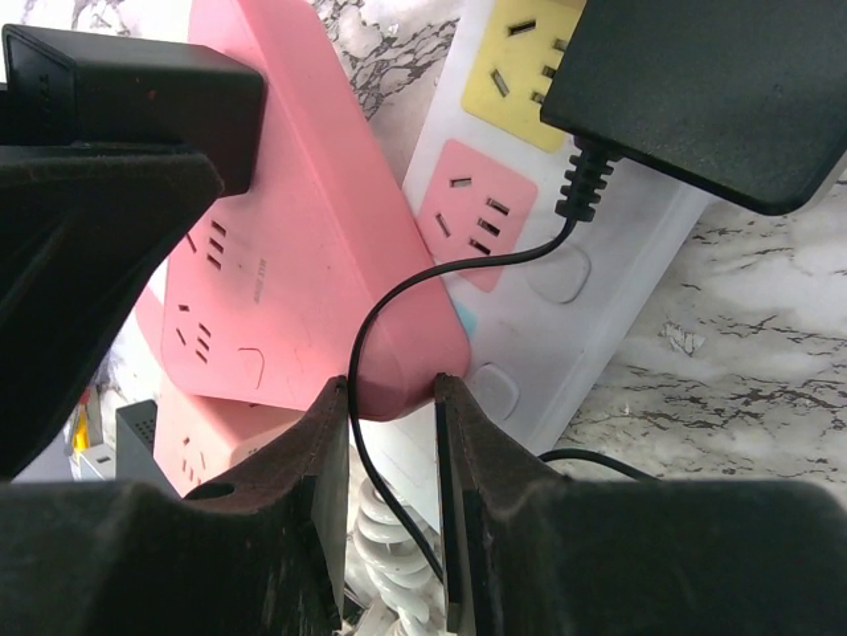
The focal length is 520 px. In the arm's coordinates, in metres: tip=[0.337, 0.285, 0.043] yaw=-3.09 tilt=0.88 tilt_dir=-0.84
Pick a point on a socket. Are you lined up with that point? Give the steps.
Socket: at (478, 202)
Where the gripper would land if lowered straight down: (407, 389)
Offset right in the image ≈ 0.016 m
Offset up in the image ≈ 0.052 m
Image right, in the arm's axes = (cos(yaw), sin(yaw)) = (cos(-3.09), sin(-3.09)) = (-0.999, -0.052)
Image up, in the arm's axes = (-sin(yaw), cos(yaw)) = (0.052, -0.999)
Move = offset right * image right + offset up * image up = 0.016 * (-0.999, -0.052) + 0.052 * (0.052, -0.999) = (-0.013, -0.053) m
New position = tip + move = (0.337, 0.285) + (-0.013, -0.053) = (0.324, 0.232) m
Distance to move = sqrt((-0.013)^2 + (-0.053)^2) = 0.055 m
Lined up (within 0.02 m)? 0.055 >= 0.02, so no
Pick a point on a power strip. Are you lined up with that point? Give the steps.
Power strip: at (548, 321)
Where the gripper would land if lowered straight down: (407, 389)
Offset right in the image ≈ 0.036 m
Offset up in the image ≈ 0.022 m
Image right, in the arm's axes = (cos(yaw), sin(yaw)) = (cos(-3.09), sin(-3.09)) = (-0.999, -0.052)
Image up, in the arm's axes = (-sin(yaw), cos(yaw)) = (0.052, -0.999)
Move = offset right * image right + offset up * image up = 0.036 * (-0.999, -0.052) + 0.022 * (0.052, -0.999) = (-0.035, -0.024) m
New position = tip + move = (0.337, 0.285) + (-0.035, -0.024) = (0.302, 0.261) m
Distance to move = sqrt((-0.035)^2 + (-0.024)^2) = 0.042 m
Lined up (within 0.02 m)? 0.042 >= 0.02, so no
